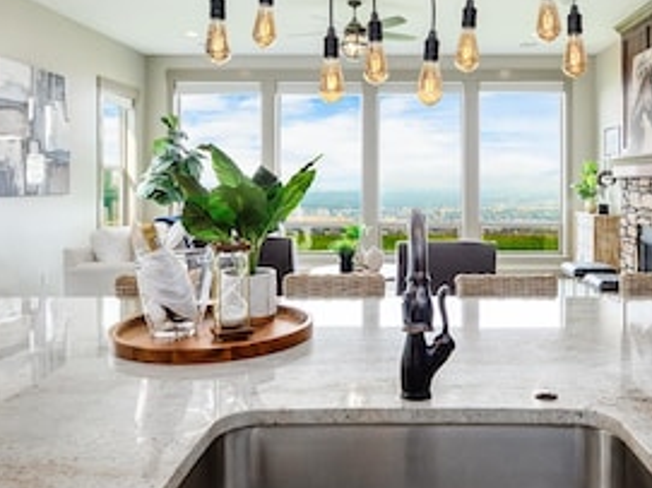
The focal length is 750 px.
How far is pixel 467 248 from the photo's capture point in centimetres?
451

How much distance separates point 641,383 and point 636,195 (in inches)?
226

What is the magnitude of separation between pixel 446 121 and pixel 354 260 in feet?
12.8

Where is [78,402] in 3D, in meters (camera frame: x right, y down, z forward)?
(-0.41, 0.26, 1.34)

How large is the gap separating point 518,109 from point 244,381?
778 centimetres

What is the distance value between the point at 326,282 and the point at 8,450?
2.06 m

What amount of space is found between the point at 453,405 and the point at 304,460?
10.6 inches

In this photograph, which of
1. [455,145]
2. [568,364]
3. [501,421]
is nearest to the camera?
[501,421]

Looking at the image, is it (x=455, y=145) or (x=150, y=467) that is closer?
(x=150, y=467)

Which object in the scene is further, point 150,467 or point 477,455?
point 477,455

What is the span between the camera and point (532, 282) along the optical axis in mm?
2997

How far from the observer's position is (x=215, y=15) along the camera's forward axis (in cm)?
222

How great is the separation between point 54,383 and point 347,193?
7573 millimetres

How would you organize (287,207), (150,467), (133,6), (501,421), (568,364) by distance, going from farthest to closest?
(133,6) → (287,207) → (568,364) → (501,421) → (150,467)

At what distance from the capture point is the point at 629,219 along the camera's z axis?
6.80 m

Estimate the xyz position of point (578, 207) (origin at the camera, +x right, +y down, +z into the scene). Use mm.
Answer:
(2993, -429, 8552)

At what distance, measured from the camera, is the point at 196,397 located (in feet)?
4.43

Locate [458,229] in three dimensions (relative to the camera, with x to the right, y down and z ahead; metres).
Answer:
(1.60, -0.18, 8.79)

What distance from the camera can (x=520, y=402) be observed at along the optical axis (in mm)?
1262

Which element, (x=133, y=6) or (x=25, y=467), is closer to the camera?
(x=25, y=467)

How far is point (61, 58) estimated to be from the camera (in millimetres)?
6788

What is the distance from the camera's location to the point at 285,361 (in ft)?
5.19

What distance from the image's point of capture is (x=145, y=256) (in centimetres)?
172
